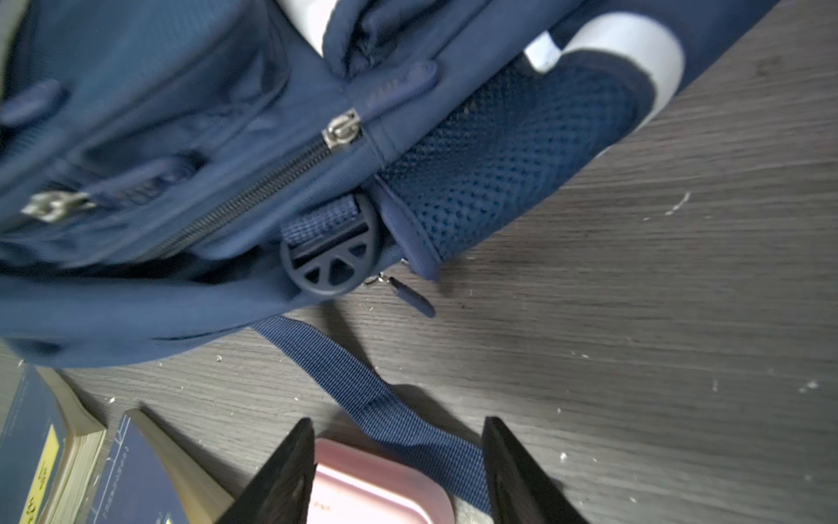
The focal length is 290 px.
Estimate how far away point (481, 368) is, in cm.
14.2
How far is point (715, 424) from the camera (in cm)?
11.0
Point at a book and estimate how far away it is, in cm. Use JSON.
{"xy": [155, 488], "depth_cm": 18.7}
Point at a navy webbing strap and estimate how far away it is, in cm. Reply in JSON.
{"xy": [434, 452], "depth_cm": 14.3}
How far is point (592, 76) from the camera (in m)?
0.08
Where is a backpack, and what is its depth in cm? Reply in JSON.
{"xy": [225, 171], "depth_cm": 9.2}
